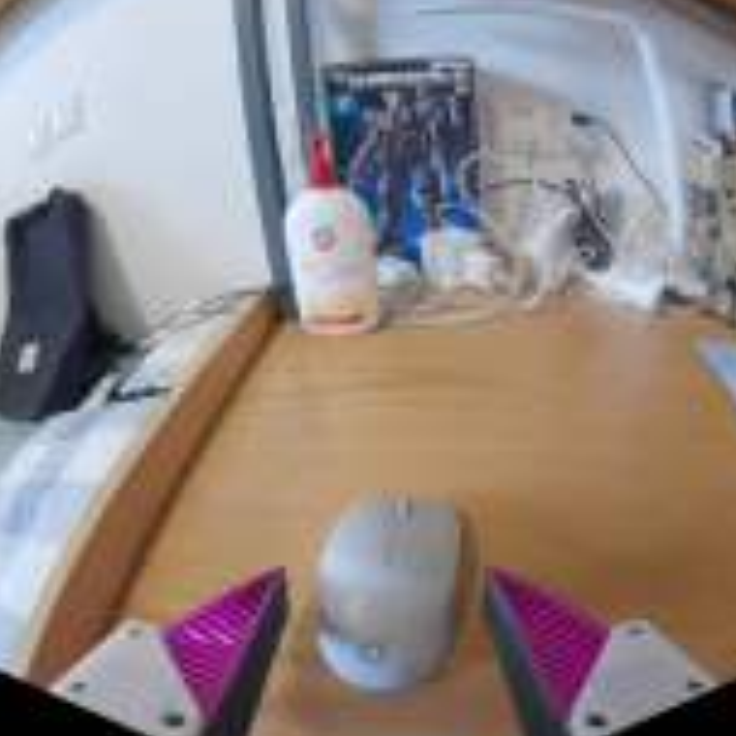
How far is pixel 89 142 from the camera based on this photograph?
594 millimetres

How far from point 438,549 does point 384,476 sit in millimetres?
91

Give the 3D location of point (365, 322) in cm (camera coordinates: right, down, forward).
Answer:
(-0.3, -4.7, 42.6)

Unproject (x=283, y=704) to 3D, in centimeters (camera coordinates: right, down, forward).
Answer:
(-4.1, 15.4, 14.7)

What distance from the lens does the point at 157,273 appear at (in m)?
0.735

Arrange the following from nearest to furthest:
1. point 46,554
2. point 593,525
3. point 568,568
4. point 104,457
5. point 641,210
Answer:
1. point 568,568
2. point 593,525
3. point 46,554
4. point 104,457
5. point 641,210

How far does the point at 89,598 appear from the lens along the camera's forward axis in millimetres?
177

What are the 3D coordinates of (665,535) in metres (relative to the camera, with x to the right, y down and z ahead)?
(0.181, 0.096, 0.194)

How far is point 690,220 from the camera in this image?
493 millimetres

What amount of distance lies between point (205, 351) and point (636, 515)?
0.364 m

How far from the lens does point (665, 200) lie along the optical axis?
1.641 ft

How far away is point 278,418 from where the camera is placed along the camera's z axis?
0.336 meters

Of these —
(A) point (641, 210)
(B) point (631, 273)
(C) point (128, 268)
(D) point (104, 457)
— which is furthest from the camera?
(C) point (128, 268)

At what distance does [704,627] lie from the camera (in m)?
0.135

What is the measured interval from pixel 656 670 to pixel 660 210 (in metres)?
0.675

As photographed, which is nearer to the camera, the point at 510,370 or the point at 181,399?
the point at 181,399

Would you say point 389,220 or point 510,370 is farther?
point 389,220

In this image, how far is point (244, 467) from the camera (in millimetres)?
292

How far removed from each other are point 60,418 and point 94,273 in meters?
0.388

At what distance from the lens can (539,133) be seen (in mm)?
503

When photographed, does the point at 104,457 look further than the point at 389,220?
No

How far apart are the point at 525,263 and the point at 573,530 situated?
13.12 inches

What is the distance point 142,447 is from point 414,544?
0.193m
